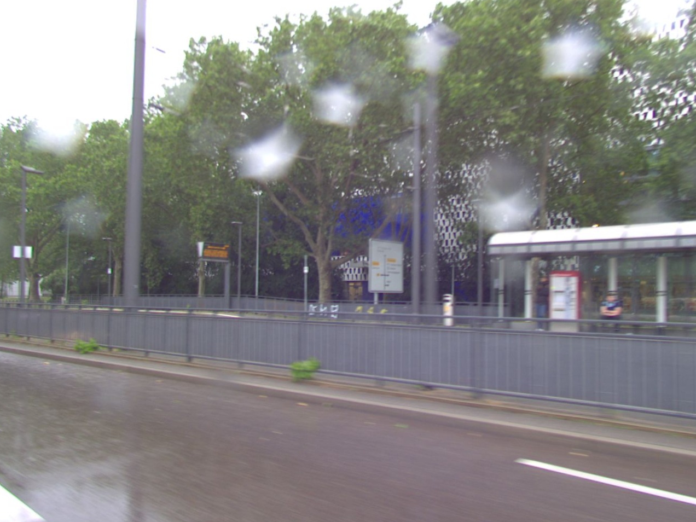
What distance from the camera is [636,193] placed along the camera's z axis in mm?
30074

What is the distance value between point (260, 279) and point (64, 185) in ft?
64.2

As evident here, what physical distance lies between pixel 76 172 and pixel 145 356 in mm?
46853

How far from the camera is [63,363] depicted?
11380 mm

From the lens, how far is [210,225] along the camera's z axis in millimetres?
39831

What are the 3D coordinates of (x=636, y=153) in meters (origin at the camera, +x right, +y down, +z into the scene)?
(16.62, -6.00, 31.11)

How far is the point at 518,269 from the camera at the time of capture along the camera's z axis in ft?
135

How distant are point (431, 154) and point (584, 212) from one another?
114 ft

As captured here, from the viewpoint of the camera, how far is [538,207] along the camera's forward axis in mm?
31346

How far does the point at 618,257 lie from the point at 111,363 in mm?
14811

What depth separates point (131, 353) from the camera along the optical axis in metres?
11.1

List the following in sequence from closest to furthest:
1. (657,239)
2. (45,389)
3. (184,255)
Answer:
(45,389), (657,239), (184,255)

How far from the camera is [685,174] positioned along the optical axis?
23.4 metres

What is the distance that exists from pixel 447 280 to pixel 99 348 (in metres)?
36.9

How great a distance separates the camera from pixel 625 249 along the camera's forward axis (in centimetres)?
1683

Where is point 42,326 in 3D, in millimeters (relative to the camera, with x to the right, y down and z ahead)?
(-7554, 1603, 13736)

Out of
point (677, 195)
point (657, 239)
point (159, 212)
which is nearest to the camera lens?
point (657, 239)

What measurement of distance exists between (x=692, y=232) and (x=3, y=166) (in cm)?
7423

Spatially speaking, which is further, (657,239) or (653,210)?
(653,210)

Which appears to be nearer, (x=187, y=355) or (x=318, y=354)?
(x=318, y=354)

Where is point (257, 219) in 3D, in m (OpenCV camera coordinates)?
(-7.98, -3.56, 49.15)

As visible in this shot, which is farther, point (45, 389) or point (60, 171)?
point (60, 171)

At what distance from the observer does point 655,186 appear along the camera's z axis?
79.1 ft
